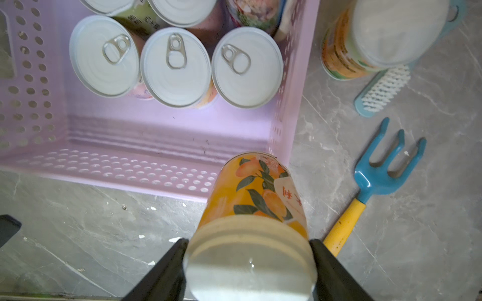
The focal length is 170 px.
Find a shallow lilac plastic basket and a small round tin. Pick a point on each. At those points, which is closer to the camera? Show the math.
Shallow lilac plastic basket: at (126, 143), depth ≈ 26.9 cm
Small round tin: at (246, 55), depth ≈ 17.8 cm
Compare the depths: 17.8 < 26.9
Answer: small round tin
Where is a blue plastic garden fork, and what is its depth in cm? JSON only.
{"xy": [375, 182], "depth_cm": 25.3}
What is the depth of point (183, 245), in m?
0.092
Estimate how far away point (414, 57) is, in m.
0.152
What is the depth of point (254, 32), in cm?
17.2
